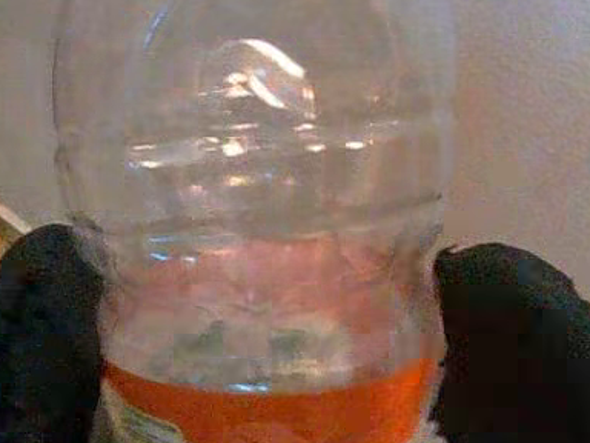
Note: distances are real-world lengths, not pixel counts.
[request] Checking: how far is point (364, 394) from point (561, 314)?
[reply] 1.0 in
[request] I need to know: is point (154, 382) nearer the camera than point (11, 222) is? (Y/N)
[reply] Y
[request] How much is the distance from point (154, 382) to point (550, 319)?
[reply] 1.9 in
[request] Range to point (398, 333)?
[reply] 3.3 in
